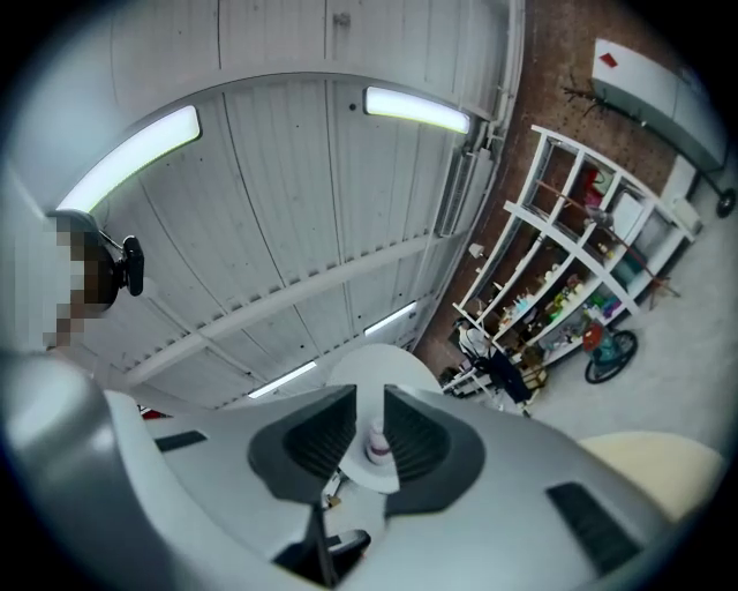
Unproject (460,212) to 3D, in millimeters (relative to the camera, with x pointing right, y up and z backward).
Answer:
(1290, 1297, -2279)

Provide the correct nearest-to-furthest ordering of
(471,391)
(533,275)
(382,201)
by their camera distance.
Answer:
(382,201), (533,275), (471,391)

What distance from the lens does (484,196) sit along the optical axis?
2.251 metres

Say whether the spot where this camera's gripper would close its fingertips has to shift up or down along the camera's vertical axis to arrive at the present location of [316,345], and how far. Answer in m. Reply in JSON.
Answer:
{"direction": "down", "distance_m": 0.797}

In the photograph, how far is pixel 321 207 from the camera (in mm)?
1473

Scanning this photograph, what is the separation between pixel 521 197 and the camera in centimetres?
147.1

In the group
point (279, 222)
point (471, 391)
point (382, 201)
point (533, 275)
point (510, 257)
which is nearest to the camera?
point (279, 222)

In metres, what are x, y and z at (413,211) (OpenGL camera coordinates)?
(0.532, 1.199, -2.187)

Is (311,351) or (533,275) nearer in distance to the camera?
(533,275)

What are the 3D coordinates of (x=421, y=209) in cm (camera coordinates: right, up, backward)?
(66.1, 126.7, -223.2)

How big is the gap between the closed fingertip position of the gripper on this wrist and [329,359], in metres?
3.889

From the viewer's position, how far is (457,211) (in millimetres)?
2232

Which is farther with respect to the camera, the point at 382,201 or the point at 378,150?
the point at 382,201

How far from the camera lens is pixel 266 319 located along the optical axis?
1.960 m

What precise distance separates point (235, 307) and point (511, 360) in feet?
13.252

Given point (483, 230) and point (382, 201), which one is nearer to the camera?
point (382, 201)

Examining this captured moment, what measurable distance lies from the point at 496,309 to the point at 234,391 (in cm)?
514.0

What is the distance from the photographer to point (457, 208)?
219.4 cm

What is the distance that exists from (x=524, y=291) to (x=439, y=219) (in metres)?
1.775

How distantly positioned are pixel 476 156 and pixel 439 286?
2927 millimetres

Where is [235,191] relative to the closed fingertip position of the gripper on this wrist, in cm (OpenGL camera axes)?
(-102.8, 86.4, -85.4)

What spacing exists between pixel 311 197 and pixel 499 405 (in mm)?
3998

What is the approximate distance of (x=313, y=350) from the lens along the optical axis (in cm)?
308.3

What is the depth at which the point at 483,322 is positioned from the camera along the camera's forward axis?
10.400 ft

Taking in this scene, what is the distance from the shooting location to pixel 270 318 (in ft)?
6.502

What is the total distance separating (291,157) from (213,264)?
43.87 inches

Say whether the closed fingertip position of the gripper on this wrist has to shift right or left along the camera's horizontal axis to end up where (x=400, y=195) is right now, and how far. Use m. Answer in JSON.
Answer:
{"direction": "right", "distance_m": 0.321}
